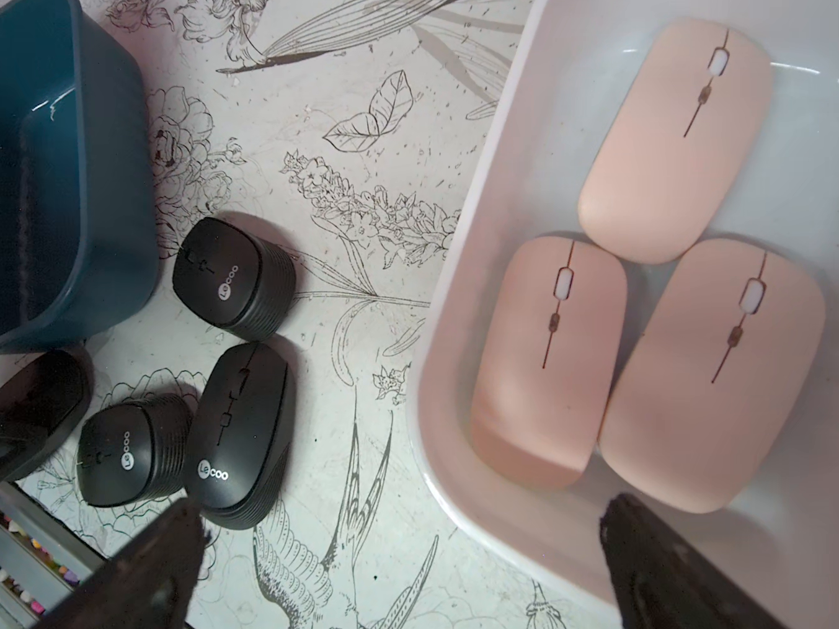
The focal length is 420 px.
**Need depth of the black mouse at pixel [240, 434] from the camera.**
About 23.1 centimetres.

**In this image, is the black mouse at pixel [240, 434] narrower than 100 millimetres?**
Yes.

